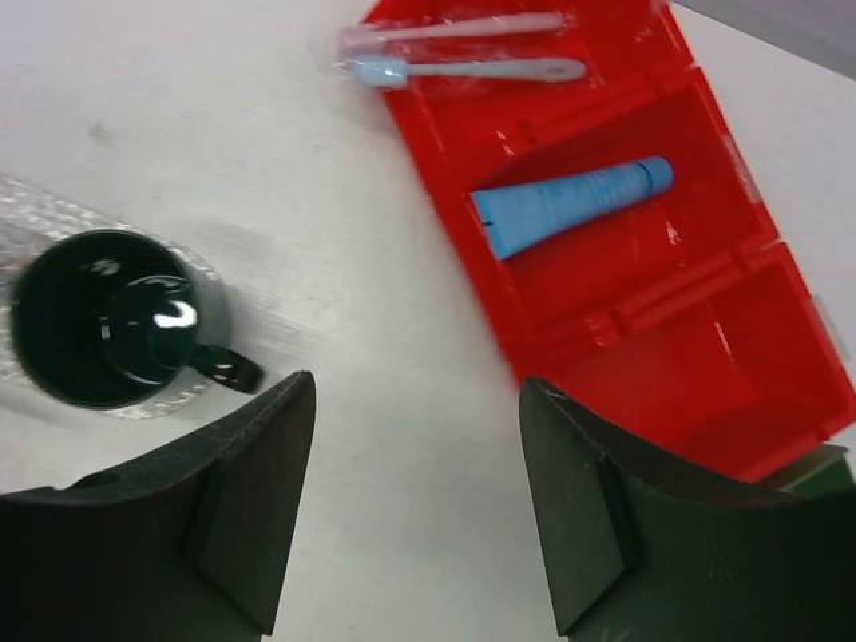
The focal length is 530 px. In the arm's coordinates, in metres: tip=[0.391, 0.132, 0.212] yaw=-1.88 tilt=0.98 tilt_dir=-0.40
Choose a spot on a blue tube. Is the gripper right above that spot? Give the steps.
Blue tube: at (522, 214)
Spot straight below the gripper: (376, 379)
Offset right in the picture: about 0.088 m
Offset up in the picture: about 0.104 m
Picture right, in the arm's axes = (cos(yaw), sin(yaw)) = (cos(-1.88), sin(-1.88)) = (-0.304, -0.953)
Picture up, in the arm's axes = (-sin(yaw), cos(yaw)) = (0.953, -0.304)
Move = offset right * picture right + offset up * picture up = 0.088 * (-0.304, -0.953) + 0.104 * (0.953, -0.304) = (0.072, -0.115) m
Target = tip + move = (0.391, 0.132) + (0.072, -0.115) = (0.463, 0.017) m
Length of the move = sqrt(0.072^2 + (-0.115)^2) = 0.136 m
Lined up (within 0.02 m)? 0.136 >= 0.02, so no
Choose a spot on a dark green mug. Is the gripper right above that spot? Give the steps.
Dark green mug: at (117, 324)
Spot straight below the gripper: (376, 379)
Offset right in the picture: about -0.162 m
Offset up in the picture: about 0.032 m
Picture right, in the arm's axes = (cos(yaw), sin(yaw)) = (cos(-1.88), sin(-1.88)) = (-0.304, -0.953)
Picture up, in the arm's axes = (-sin(yaw), cos(yaw)) = (0.953, -0.304)
Move = offset right * picture right + offset up * picture up = -0.162 * (-0.304, -0.953) + 0.032 * (0.953, -0.304) = (0.080, 0.145) m
Target = tip + move = (0.391, 0.132) + (0.080, 0.145) = (0.471, 0.277) m
Length of the move = sqrt(0.080^2 + 0.145^2) = 0.166 m
Lined up (within 0.02 m)? 0.166 >= 0.02, so no
